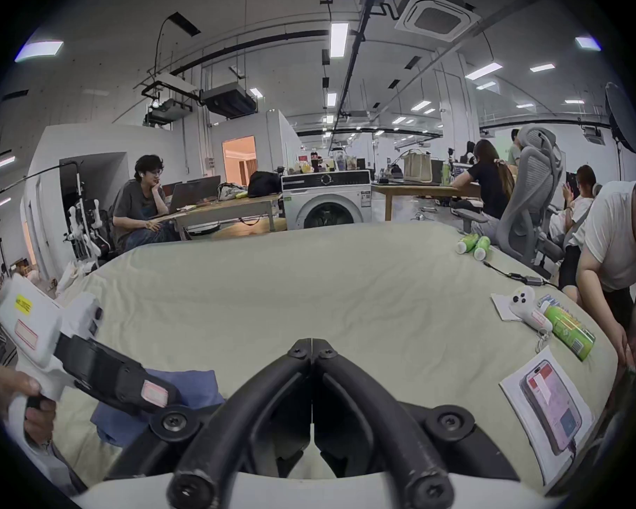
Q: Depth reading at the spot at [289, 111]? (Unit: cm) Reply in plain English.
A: From where the picture was taken, the spot at [289, 111] is about 624 cm away.
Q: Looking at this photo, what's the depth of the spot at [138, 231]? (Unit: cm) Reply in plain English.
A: In this image, the depth of the spot at [138, 231] is roughly 110 cm.
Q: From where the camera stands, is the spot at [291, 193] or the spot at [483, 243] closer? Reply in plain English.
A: Looking at the spot at [291, 193] and the spot at [483, 243], what sits nearer the lens is the spot at [483, 243].
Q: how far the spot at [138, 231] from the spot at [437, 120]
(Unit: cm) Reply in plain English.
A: Measured in 3D, the distance from the spot at [138, 231] to the spot at [437, 120] is 918 cm.
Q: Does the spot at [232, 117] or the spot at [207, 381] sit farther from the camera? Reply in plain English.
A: Ranking the spot at [232, 117] and the spot at [207, 381] by depth, the farther comes out as the spot at [232, 117].
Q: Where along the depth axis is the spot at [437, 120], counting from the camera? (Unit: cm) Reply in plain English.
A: Measured from the camera, the spot at [437, 120] is 573 cm away.
